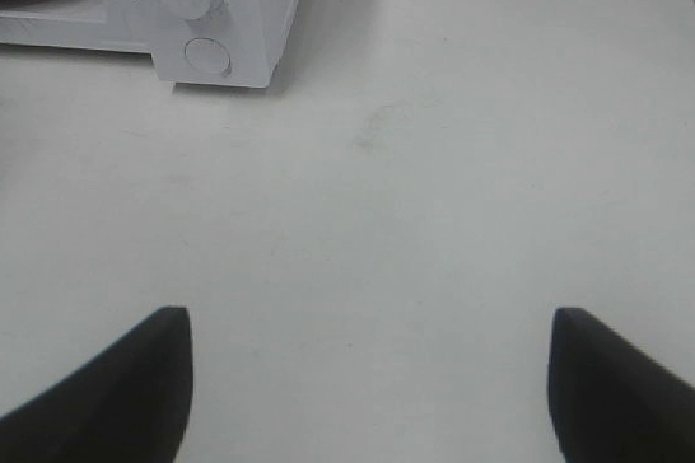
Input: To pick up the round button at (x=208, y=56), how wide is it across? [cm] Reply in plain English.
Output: The true width of the round button at (x=208, y=56) is 3.5 cm.
